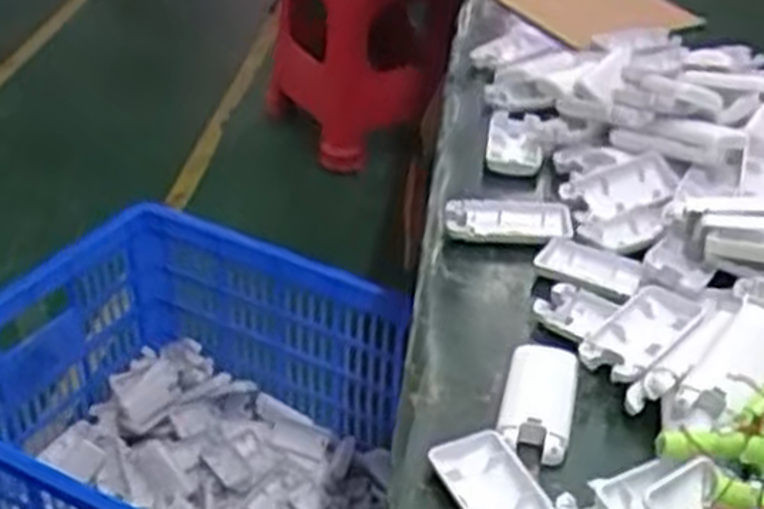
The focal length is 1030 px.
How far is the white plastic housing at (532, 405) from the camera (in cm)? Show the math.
Edge pixels: (564, 349), (543, 466)
Actual span ≈ 7.5 cm
Span in pixels = √((564 - 543)² + (466 - 349)²) = 119 px
Depth = focal length · actual span / span in pixels = 1030 · 7.5 / 119 = 64.9 cm
